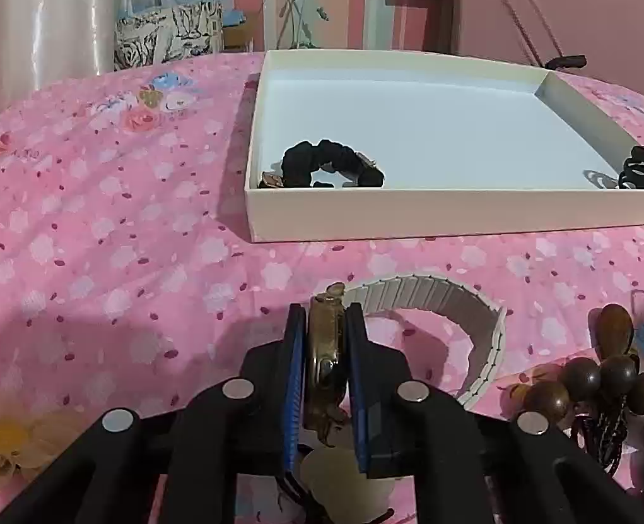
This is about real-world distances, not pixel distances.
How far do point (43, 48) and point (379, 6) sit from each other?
0.887 m

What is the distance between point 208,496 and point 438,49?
4.079 ft

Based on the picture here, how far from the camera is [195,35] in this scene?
588 mm

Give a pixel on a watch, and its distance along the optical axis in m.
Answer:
(325, 361), 0.102 m

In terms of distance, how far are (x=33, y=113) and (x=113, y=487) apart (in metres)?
0.426

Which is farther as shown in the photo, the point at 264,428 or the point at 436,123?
the point at 436,123

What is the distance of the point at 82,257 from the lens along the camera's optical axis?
187 millimetres

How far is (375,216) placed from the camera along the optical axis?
194mm

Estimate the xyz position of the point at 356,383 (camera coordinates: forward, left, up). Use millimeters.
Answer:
(83, -8, -27)

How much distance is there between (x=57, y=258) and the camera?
7.16 inches

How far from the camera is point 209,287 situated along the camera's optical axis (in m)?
0.180

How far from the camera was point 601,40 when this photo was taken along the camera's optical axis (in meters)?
0.880

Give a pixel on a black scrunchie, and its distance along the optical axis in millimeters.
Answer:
(325, 163), 239 millimeters

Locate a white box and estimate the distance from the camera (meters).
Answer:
[451, 217], 0.199 meters

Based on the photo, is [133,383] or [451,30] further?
[451,30]

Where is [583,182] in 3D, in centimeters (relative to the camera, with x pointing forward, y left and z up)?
(25.6, -20.9, 5.8)

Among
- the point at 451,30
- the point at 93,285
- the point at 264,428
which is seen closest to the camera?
the point at 264,428

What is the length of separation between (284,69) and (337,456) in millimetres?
348

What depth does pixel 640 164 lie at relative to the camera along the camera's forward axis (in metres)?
0.220

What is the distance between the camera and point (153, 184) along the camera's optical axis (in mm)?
234
